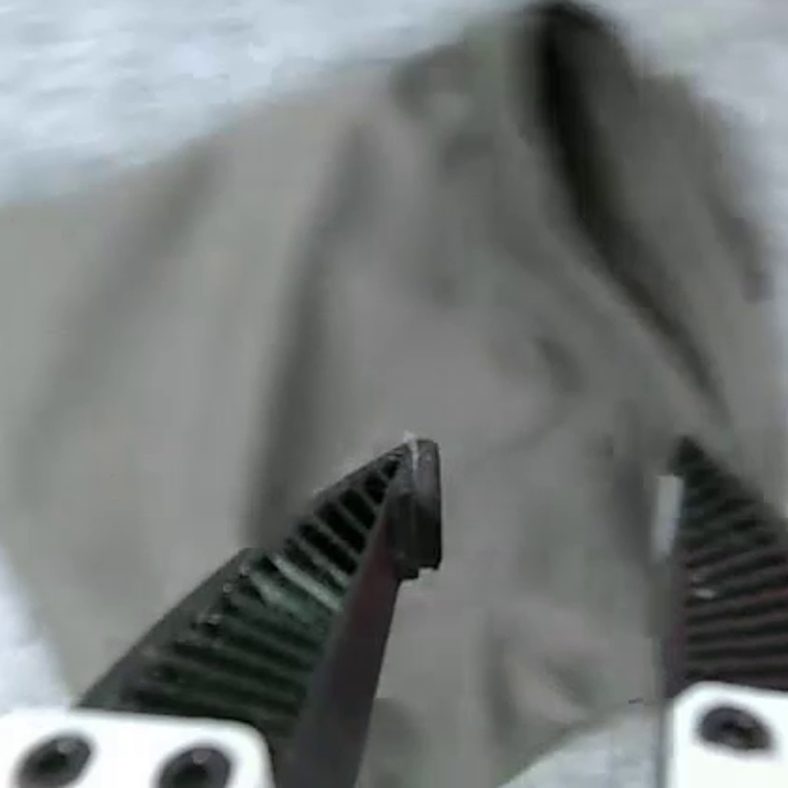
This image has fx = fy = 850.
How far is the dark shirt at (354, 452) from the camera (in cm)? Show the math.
Actual size: about 19.4 cm
Edge pixels: (20, 583), (767, 293)
Size in pixels = sqrt((767 - 20)^2 + (583 - 293)^2) = 801 px
Depth = focal length * actual size / size in pixels = 850 * 19.4 / 801 = 20.6 cm
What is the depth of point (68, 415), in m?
0.201
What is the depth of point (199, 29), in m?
0.200
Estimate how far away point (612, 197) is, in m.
0.207
